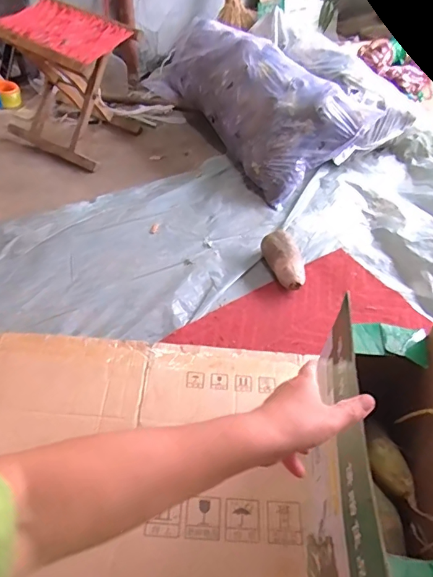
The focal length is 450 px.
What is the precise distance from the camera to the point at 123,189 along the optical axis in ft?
4.239

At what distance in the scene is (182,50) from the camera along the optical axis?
1482 mm

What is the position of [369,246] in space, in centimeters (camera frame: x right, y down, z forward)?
(39.8, -11.0, 118.2)

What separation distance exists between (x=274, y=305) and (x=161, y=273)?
27.4 cm

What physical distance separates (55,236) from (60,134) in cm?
50.2

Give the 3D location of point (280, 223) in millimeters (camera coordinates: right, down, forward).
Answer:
(170, -172, 1206)

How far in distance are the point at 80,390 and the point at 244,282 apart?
17.11 inches

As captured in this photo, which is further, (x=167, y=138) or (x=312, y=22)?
(x=312, y=22)

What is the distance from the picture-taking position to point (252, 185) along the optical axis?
51.22 inches

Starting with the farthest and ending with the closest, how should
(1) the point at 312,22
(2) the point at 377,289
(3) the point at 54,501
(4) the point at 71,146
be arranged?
(1) the point at 312,22, (4) the point at 71,146, (2) the point at 377,289, (3) the point at 54,501

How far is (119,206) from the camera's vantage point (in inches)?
47.96

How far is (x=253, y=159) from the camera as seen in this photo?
1230 millimetres

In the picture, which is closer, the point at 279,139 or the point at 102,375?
the point at 102,375

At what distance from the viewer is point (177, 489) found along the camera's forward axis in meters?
0.337

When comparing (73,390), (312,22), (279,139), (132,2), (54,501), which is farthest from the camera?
(312,22)

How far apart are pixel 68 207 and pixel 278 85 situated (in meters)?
0.659

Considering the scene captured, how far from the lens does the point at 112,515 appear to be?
0.308 m

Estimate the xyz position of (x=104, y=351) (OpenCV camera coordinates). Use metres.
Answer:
(-0.221, 0.126, 0.901)

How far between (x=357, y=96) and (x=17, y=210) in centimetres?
102.2

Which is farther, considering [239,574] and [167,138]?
[167,138]

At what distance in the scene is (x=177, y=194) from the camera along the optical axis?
1.270 metres

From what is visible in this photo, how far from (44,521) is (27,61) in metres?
1.698

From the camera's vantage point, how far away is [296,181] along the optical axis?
1.237 m
